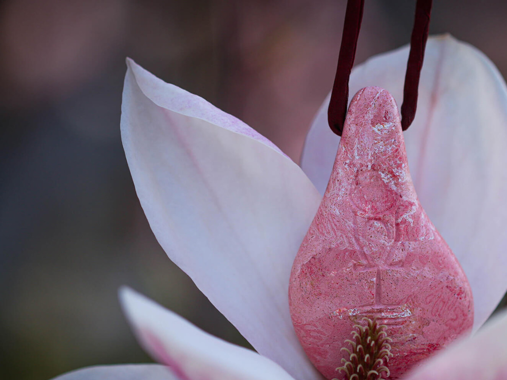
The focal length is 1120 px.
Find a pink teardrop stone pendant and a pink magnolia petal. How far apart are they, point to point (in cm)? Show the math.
Pink teardrop stone pendant: at (376, 252), depth ≈ 18.3 cm
Pink magnolia petal: at (222, 209), depth ≈ 19.7 cm
Gap across the image ≈ 2.9 cm
Depth gap = 19.7 − 18.3 = 1.4 cm
Straight-line distance = √(gap across the image² + depth gap²) = √(2.9² + 1.4²) = 3.2 cm
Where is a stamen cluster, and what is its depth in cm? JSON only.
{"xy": [364, 365], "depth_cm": 18.8}
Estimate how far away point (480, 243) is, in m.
0.202
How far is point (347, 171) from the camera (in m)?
0.182
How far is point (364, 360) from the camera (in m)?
0.188
